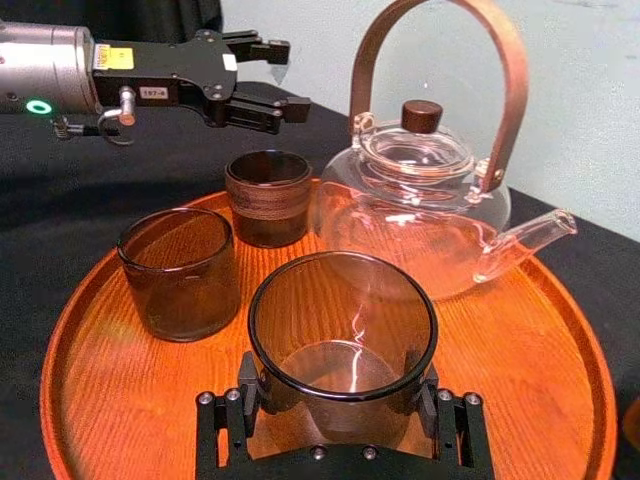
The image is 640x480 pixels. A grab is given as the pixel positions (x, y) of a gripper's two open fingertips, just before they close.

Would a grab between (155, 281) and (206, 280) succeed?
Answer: No

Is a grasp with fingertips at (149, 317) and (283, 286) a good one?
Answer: No

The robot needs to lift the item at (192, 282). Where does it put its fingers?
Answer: [[109, 290], [252, 258]]

